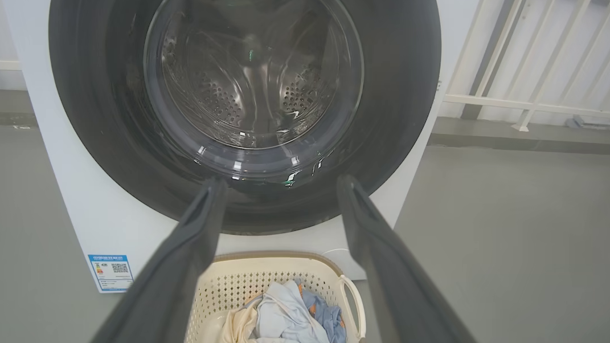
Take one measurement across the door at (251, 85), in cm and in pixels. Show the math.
True size ~ 45.6 cm
Edge pixels: (56, 85), (435, 85)
Size in pixels = 435 - 56 = 379 px
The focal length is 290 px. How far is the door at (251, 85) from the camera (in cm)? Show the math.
Depth = focal length * true size / size in pixels = 290 * 45.6 / 379 = 34.9 cm
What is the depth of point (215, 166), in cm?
44.5
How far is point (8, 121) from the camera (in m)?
1.033
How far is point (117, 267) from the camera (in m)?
0.505
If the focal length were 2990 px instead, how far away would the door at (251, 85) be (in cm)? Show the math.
Depth = focal length * true size / size in pixels = 2990 * 45.6 / 379 = 359.7 cm
